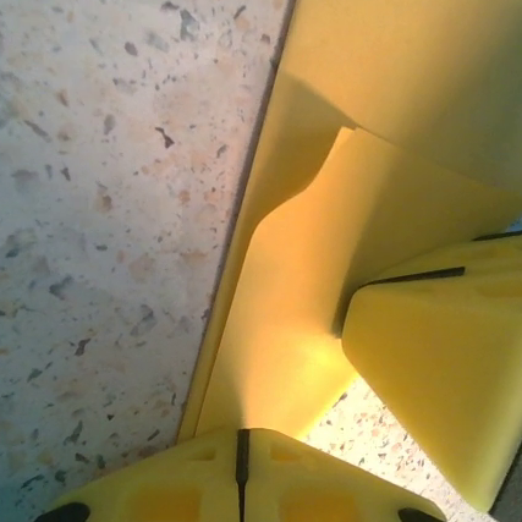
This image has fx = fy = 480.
Input: Work out how far left or right the paper at pixel (419,72) is from the claw. In centimeters, please. Use signs: + is right.
Output: 3.5
Input: Approach-axis distance from fingertips to the paper at pixel (419,72), please. In centimeters, please.
Output: 3.6
Input: Looking through the wrist camera, do I go up or down to face the paper at pixel (419,72) head-on?
Output: up
